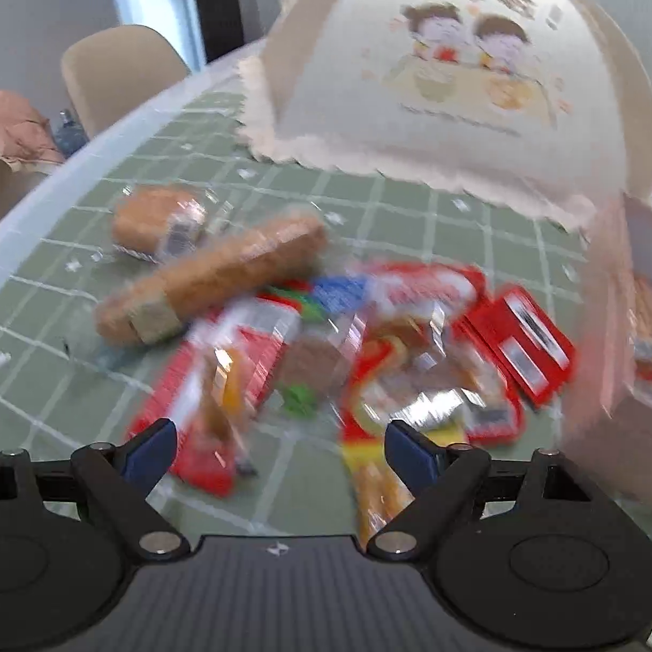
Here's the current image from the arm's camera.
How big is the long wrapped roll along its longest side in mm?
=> Approximately 153 mm.
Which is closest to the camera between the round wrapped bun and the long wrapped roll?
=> The nearer one is the long wrapped roll.
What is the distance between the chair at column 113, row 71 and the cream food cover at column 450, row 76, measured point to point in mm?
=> Close to 876 mm.
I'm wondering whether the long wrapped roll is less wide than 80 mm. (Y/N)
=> Y
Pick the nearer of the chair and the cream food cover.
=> I'd say the cream food cover.
